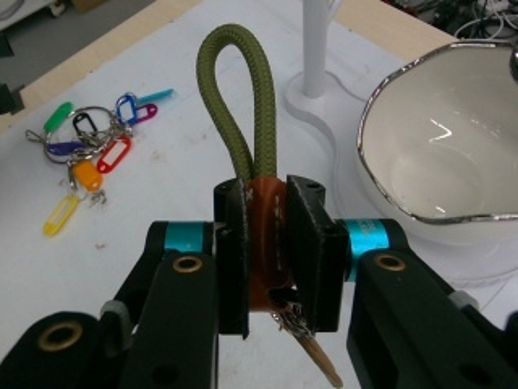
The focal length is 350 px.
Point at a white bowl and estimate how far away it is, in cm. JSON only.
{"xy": [465, 146], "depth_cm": 27.9}
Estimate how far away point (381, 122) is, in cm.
26.8
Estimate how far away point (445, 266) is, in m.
0.256
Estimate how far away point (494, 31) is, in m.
1.115
